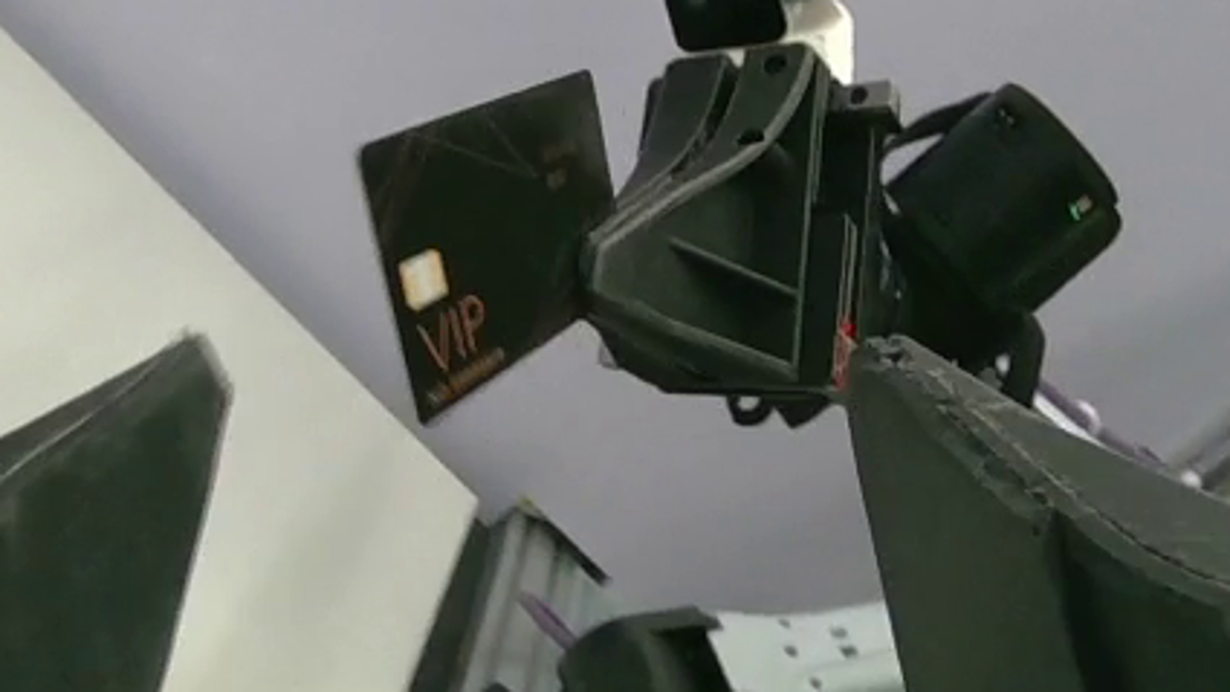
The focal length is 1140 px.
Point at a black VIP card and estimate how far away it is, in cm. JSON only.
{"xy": [484, 195], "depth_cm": 23.6}
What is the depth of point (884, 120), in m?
0.339
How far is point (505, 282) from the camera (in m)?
0.238
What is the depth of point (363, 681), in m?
0.577
